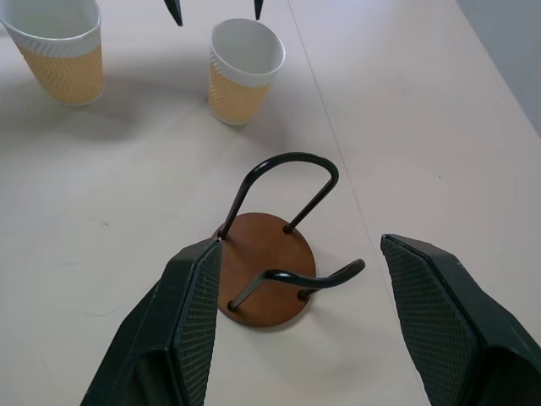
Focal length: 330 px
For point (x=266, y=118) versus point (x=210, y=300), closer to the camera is point (x=210, y=300).
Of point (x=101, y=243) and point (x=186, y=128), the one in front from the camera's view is point (x=101, y=243).
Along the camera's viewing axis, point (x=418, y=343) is 8 centimetres out.
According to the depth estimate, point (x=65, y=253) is 27 centimetres from the camera.
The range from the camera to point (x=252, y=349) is 27 centimetres.
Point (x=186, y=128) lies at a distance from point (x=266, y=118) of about 9 centimetres.
